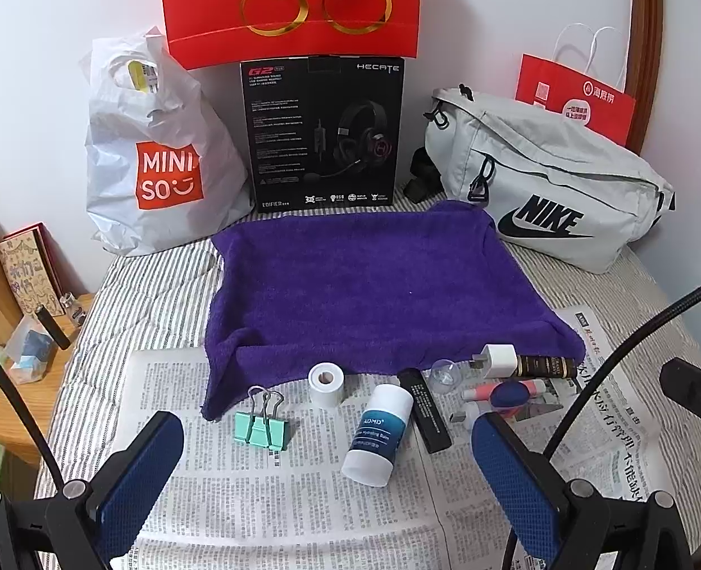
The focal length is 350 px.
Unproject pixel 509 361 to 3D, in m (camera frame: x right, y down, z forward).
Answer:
(0.148, 0.068, 0.290)

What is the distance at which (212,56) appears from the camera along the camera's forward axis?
1.087 feet

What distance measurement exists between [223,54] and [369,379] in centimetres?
40.9

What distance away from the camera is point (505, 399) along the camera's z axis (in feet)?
0.83

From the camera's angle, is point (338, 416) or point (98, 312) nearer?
point (338, 416)

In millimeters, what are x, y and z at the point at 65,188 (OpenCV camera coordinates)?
(-540, -203, 478)

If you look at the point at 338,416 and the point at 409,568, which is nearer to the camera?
the point at 409,568

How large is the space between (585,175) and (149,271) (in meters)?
0.61

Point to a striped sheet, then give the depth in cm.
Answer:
[154,291], 38.1 cm

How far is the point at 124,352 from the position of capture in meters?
0.31

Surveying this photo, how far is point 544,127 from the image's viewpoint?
0.39 m

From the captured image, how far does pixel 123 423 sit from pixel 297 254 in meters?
0.28

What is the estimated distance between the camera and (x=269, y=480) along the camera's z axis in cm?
22.8

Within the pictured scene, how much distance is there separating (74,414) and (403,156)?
60.7 cm

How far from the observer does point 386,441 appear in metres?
0.23

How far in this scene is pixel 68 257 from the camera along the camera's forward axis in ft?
1.87

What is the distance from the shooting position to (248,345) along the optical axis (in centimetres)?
28.0

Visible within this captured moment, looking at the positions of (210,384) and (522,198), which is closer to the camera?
(210,384)
